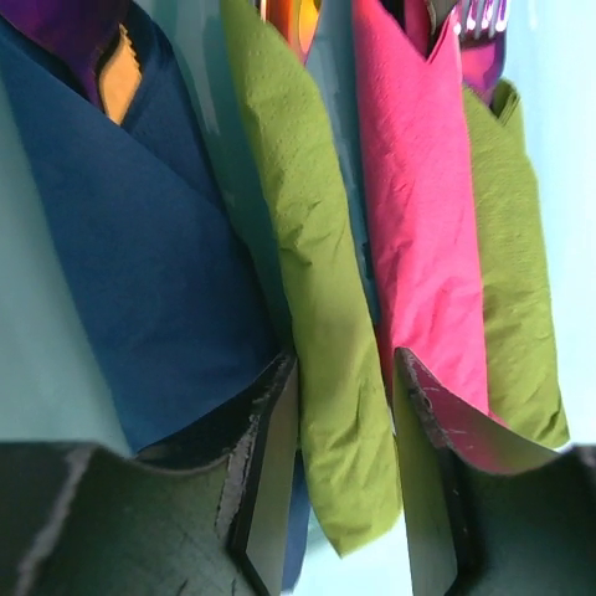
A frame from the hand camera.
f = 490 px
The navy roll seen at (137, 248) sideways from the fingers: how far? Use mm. 56 mm to the left.
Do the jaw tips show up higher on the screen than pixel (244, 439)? Yep.
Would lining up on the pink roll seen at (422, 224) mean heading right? Yep.
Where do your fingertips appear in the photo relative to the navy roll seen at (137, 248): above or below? Below.
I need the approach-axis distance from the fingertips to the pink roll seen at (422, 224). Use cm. Approximately 4.9 cm.
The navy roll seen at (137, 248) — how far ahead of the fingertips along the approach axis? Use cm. Approximately 1.2 cm.
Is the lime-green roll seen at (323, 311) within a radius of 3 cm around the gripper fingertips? Yep.
